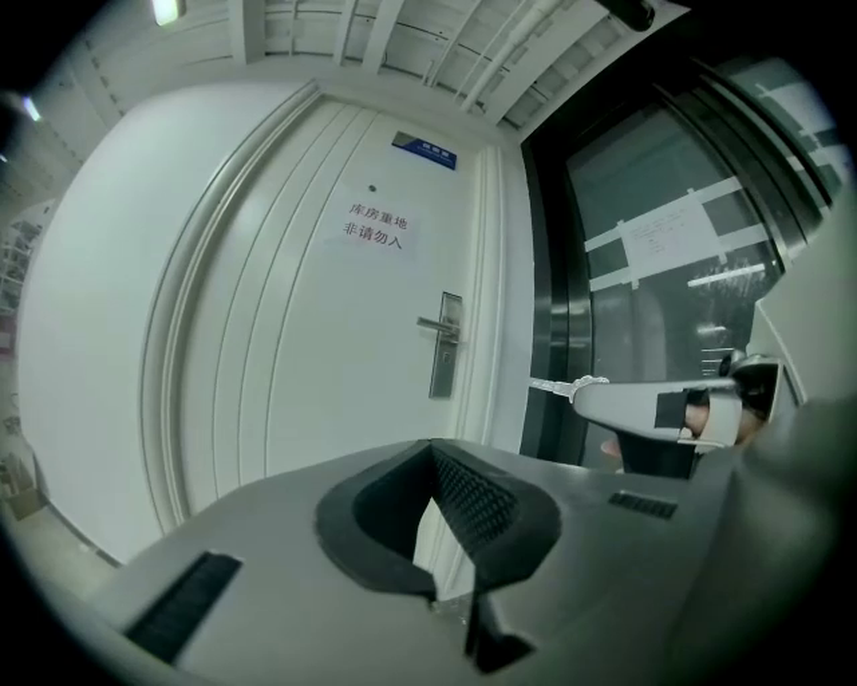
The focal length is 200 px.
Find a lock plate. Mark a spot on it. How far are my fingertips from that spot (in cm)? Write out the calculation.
Where the fingertips would meet: pixel (444, 434), depth: about 11.0 cm
Lock plate: pixel (443, 351), depth: about 61.6 cm
Ahead = object depth - fingertip depth = 61.6 - 11.0 = 50.6 cm
Right of the fingertips: about 3.2 cm
Down from the fingertips: about -2.2 cm
Distance = sqrt(ahead^2 + right^2 + down^2) = sqrt(50.6^2 + 3.2^2 + (-2.2)^2) = 50.7 cm
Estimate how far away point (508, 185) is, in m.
0.785
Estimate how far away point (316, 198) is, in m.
0.520
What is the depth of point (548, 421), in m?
0.631
